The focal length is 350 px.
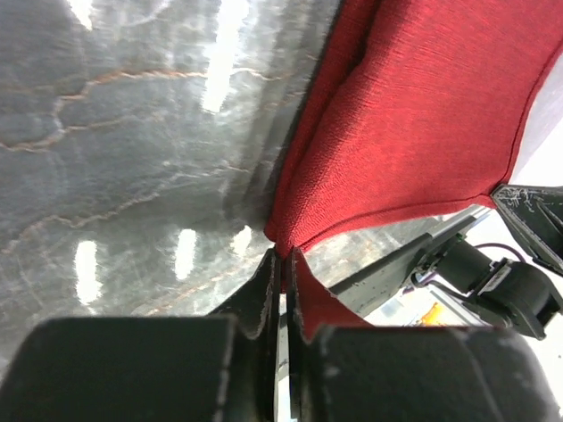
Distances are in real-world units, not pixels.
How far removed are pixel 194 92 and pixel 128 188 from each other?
0.102ft

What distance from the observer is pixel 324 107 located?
0.125 metres

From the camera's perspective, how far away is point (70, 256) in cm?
9.5

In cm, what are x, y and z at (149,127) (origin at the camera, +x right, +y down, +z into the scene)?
(-3.3, -2.1, 8.7)

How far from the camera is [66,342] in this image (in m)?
0.033

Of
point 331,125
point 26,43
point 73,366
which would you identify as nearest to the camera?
point 73,366

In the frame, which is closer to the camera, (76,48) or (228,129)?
(76,48)

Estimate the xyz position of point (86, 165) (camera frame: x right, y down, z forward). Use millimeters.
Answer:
(-46, -11, 83)

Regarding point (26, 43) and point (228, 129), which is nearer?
point (26, 43)

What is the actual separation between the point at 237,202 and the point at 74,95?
67 millimetres

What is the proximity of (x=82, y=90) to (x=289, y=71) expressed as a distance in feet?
0.191

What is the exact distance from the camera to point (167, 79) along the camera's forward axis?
82 millimetres

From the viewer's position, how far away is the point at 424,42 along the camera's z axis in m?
0.142

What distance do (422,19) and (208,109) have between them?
0.297ft

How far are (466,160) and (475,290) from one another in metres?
0.266

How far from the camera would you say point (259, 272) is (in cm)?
11.4

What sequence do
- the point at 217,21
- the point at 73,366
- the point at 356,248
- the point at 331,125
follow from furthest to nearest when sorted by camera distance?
the point at 356,248
the point at 331,125
the point at 217,21
the point at 73,366

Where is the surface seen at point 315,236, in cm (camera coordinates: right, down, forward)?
(1.7, 1.3, 17.5)

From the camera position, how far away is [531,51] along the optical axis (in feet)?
0.767

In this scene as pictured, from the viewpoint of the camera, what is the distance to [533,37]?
22.3 centimetres

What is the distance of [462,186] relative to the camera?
0.274 m

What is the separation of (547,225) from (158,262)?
298 millimetres

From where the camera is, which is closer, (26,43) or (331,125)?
(26,43)
